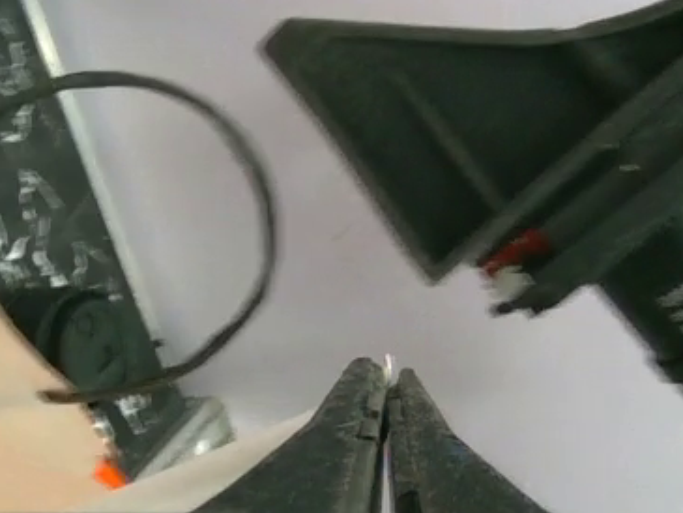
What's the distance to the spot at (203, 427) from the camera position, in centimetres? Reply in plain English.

The spot at (203, 427) appears at a camera distance of 78.5 cm.

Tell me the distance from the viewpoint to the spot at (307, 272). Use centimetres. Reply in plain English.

From where the picture was taken, the spot at (307, 272) is about 71.4 cm away.

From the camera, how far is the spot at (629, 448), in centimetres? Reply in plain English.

The depth of the spot at (629, 448) is 68.2 cm.

